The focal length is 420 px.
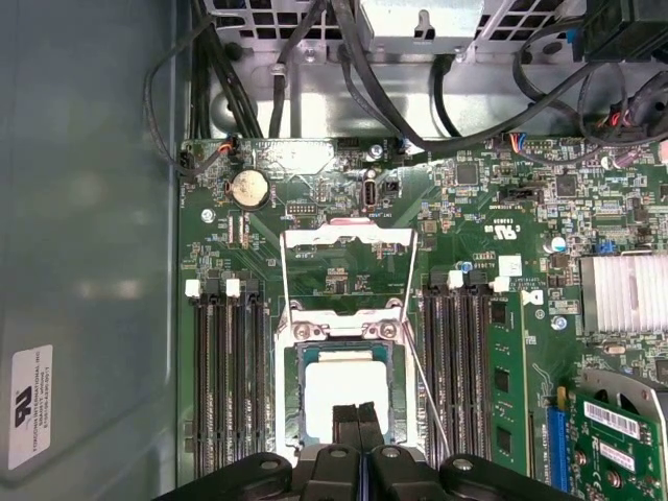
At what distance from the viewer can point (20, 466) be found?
0.354 feet

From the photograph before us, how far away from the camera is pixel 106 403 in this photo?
0.153 metres

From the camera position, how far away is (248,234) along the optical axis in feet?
0.753

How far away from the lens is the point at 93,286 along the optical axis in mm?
146

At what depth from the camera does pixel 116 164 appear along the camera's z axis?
6.50 inches

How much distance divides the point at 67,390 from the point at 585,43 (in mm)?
254

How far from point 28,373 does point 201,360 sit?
11.0cm

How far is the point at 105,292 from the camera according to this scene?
6.08 inches

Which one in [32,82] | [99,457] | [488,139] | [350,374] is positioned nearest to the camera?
[32,82]

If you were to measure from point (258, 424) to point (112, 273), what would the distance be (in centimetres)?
11.2

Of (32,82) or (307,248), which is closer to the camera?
(32,82)

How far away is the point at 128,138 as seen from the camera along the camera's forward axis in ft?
0.577

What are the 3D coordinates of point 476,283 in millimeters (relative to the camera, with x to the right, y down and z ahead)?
(75, 15, 214)

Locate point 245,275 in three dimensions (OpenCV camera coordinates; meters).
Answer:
(-0.047, 0.011, 0.227)

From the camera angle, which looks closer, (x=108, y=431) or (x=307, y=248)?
(x=108, y=431)

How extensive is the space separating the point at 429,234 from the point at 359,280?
0.155ft

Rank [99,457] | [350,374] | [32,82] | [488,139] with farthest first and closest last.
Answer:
[488,139] → [350,374] → [99,457] → [32,82]

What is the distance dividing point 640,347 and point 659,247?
58 millimetres

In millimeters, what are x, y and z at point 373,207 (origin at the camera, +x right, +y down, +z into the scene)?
(23, -27, 232)

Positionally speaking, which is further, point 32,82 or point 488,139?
point 488,139

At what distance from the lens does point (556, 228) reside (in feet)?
0.774

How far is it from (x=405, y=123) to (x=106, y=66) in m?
0.131

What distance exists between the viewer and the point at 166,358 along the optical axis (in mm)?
214
